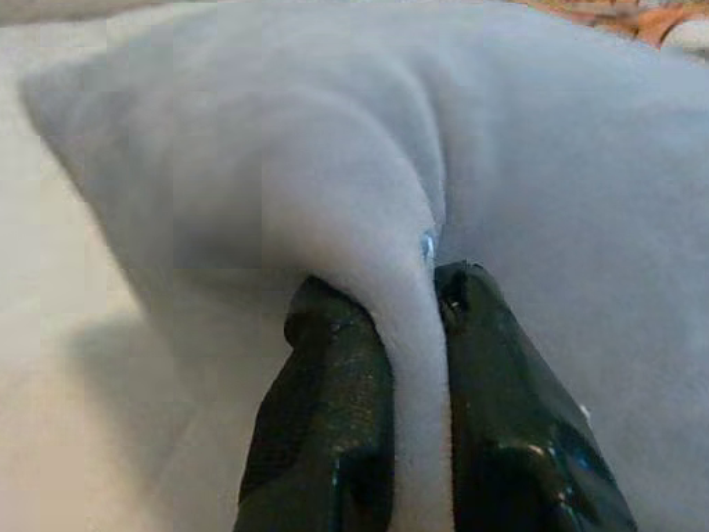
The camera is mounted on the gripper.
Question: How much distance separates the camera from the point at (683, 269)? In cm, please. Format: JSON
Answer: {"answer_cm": 10.7}

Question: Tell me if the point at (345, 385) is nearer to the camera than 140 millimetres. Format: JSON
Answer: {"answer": true}

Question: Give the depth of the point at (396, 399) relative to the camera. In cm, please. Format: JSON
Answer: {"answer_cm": 6.9}

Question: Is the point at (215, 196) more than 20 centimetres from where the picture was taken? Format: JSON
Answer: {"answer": false}

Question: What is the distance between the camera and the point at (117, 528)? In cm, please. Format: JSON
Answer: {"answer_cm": 27.7}

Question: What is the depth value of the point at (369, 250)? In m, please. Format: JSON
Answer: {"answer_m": 0.076}

